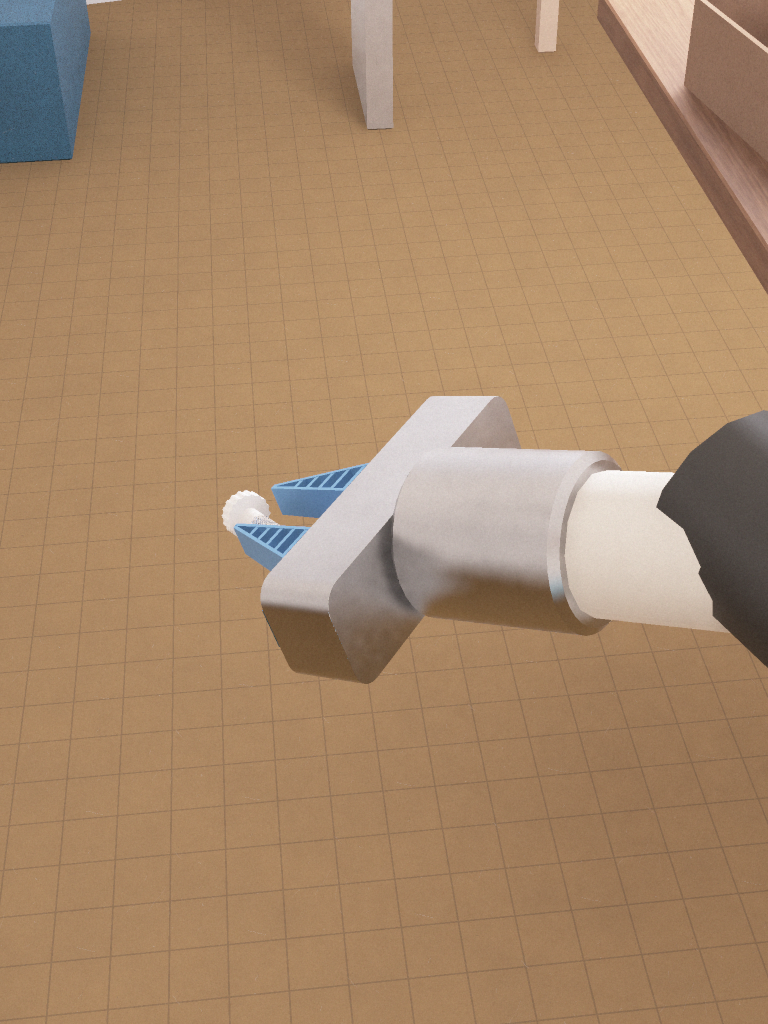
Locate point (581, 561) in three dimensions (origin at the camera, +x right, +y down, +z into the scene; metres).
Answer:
(0.064, 0.016, 0.450)

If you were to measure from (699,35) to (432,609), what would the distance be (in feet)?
2.652

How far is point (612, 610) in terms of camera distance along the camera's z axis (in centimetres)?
45.5

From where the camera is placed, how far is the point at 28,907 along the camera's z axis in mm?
1341

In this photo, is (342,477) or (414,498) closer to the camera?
(414,498)

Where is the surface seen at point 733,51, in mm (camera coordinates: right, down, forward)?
(273, -360, 1089)

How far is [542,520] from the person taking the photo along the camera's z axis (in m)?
0.451

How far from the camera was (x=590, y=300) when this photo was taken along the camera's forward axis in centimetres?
218.8

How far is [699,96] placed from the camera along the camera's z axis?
115.7 cm

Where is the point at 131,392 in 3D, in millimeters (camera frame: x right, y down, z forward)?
(-364, -172, 2007)

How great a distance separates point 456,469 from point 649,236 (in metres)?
1.961

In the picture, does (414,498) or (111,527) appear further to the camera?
(111,527)

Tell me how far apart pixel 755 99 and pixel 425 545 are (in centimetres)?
72.9

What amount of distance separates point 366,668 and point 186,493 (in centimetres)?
137.1

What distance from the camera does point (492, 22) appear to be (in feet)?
10.176

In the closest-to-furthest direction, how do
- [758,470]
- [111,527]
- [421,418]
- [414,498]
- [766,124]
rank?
[758,470] < [414,498] < [421,418] < [766,124] < [111,527]

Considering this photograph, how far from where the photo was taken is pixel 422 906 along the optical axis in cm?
133.7

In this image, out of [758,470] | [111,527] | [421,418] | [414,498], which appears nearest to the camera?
[758,470]

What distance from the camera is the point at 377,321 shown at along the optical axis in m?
2.147

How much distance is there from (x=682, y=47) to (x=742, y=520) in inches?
37.22

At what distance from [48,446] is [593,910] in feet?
3.271

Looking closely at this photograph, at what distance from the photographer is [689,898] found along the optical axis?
134.0 cm
